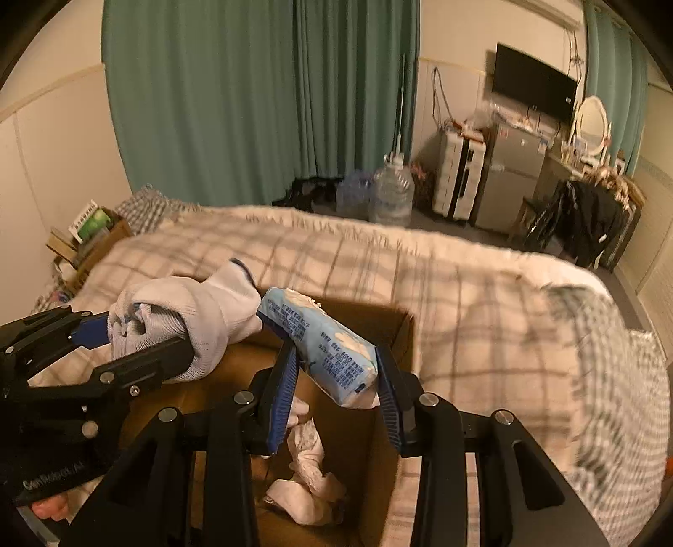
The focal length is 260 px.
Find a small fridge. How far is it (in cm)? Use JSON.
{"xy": [513, 176], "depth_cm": 133.4}
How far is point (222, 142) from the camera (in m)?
1.095
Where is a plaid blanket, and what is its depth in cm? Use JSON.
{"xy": [462, 294], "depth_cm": 30.7}
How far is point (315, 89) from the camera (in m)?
1.657
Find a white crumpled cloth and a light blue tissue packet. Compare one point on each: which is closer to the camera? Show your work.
White crumpled cloth: at (307, 475), depth ≈ 16.0 cm
Light blue tissue packet: at (319, 345), depth ≈ 10.7 cm
Comparison: 10.7 < 16.0
Answer: light blue tissue packet
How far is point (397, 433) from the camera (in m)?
0.071
